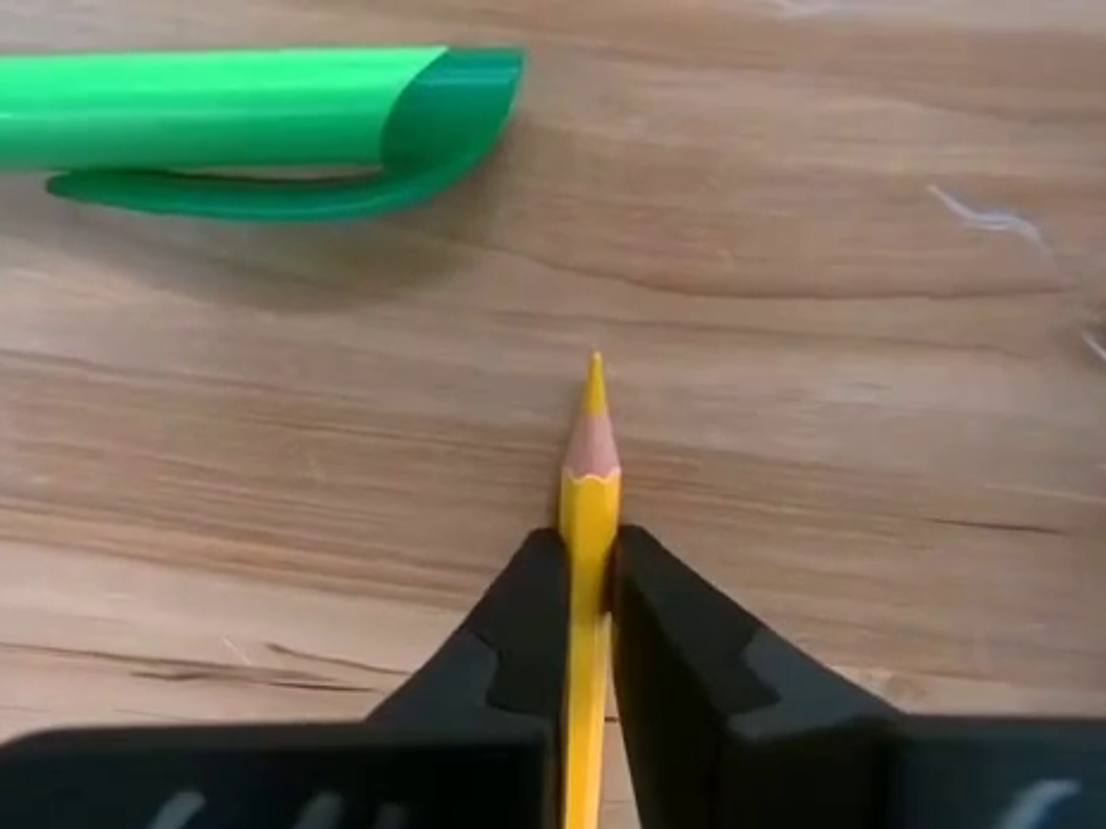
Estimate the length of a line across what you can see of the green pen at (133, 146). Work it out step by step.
True size ≈ 1.7 cm
Edge pixels: (132, 52), (135, 208)
Apparent size = √((135 − 132)² + (208 − 52)²) = 156 px
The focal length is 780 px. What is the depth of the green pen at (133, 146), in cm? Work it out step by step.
Depth = focal length × true size / apparent size = 780 × 1.7 / 156 = 8.5 cm
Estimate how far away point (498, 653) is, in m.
0.069
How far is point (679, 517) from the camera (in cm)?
11.0
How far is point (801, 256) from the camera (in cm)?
9.5
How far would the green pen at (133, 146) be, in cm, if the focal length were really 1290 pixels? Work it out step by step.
Depth = focal length × true size / apparent size = 1290 × 1.7 / 156 = 14.1 cm
